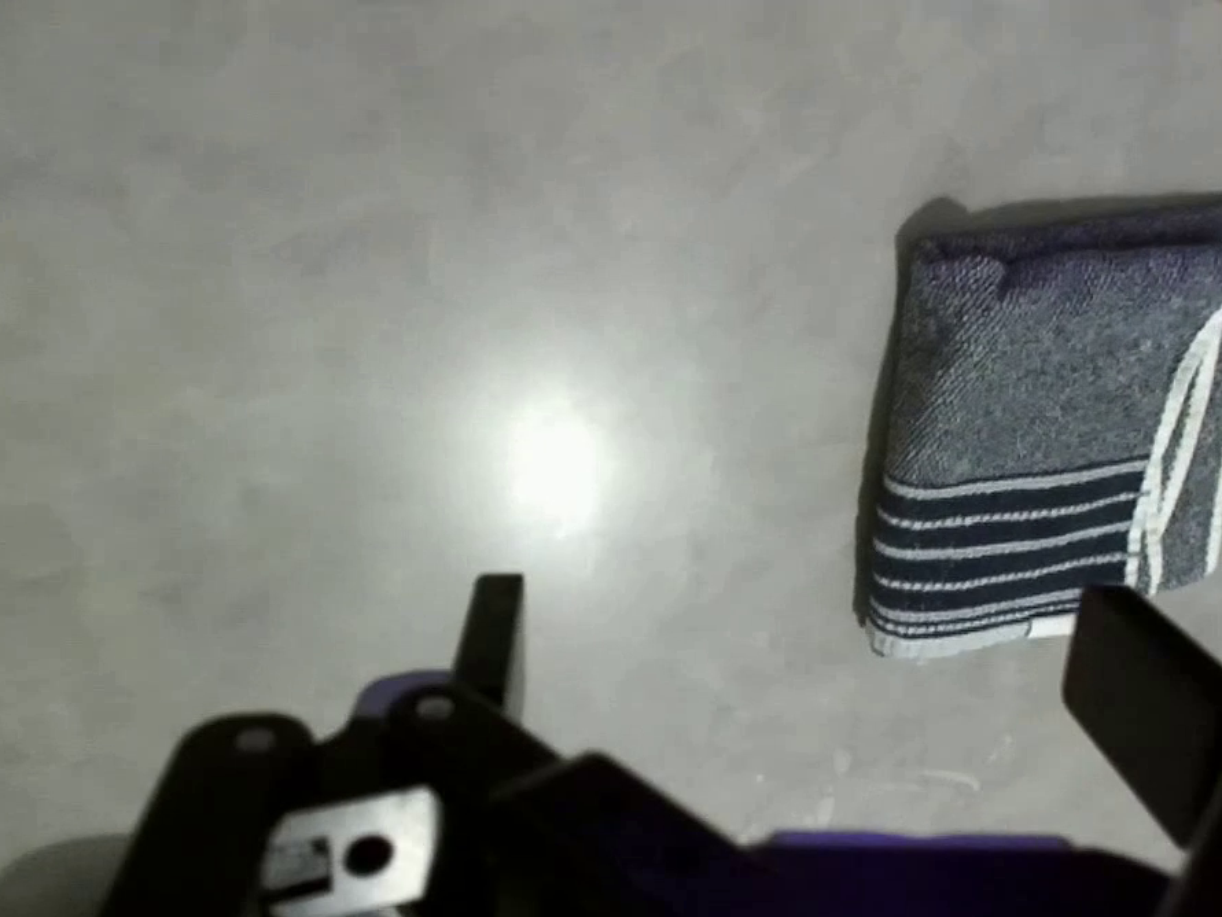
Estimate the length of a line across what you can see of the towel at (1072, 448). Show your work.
Actual size ~ 24.7 cm
Edges: (1052, 632), (1099, 218)
Size in pixels = sqrt((1099 - 1052)**2 + (632 - 218)**2) = 417 px
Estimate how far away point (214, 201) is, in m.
0.448
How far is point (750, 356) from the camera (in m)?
0.535
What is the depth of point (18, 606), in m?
0.512
